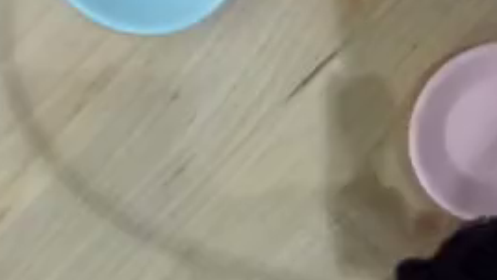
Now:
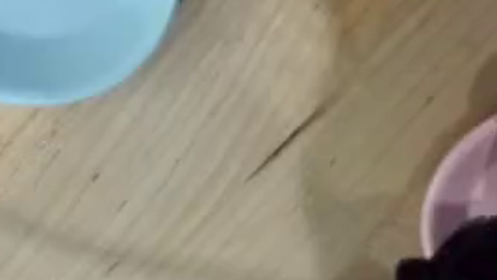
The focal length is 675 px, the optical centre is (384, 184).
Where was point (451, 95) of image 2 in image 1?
[430, 43]
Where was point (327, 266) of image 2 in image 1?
[338, 175]
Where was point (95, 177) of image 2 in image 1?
[175, 95]
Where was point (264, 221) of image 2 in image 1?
[293, 136]
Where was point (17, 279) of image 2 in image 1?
[112, 174]
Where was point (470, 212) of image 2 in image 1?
[445, 132]
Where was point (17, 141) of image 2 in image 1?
[124, 66]
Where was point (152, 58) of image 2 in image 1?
[222, 9]
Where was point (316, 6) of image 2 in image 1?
out of view
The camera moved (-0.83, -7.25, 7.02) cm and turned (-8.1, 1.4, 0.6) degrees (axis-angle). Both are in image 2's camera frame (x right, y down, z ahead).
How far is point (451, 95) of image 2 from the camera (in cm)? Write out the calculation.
In image 1: (430, 43)
Lens distortion: small
Corrected for the turn = (430, 43) rotated by (8.1, -1.4, -0.6) degrees = (413, -60)
Disparity in y = -60 - 95 = -155 px
Pixels from centre = -60 - 184 = -244 px
Depth = (focal length * move down - pixels from centre * move ahead) / disparity = (675 * (-7.25) - (-244) * 7.02) / (-155) = (-4893.75 - (-1712.88)) / (-155) = -3180.87 / (-155) = 20.5 cm
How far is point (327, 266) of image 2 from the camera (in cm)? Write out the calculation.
In image 1: (338, 175)
Lens distortion: small
Corrected for the turn = (338, 175) rotated by (8.1, -1.4, -0.6) degrees = (320, 79)
Disparity in y = 79 - 266 = -187 px
Pixels from centre = 79 - 184 = -105 px
Depth = (focal length * move down - pixels from centre * move ahead) / disparity = (675 * (-7.25) - (-105) * 7.02) / (-187) = (-4893.75 - (-737.1)) / (-187) = -4156.65 / (-187) = 22.2 cm
